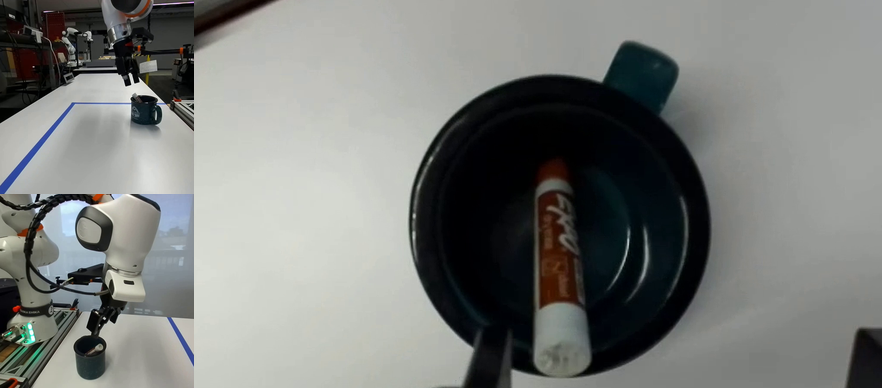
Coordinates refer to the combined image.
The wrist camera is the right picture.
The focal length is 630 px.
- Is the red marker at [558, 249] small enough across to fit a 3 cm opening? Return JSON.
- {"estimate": true}
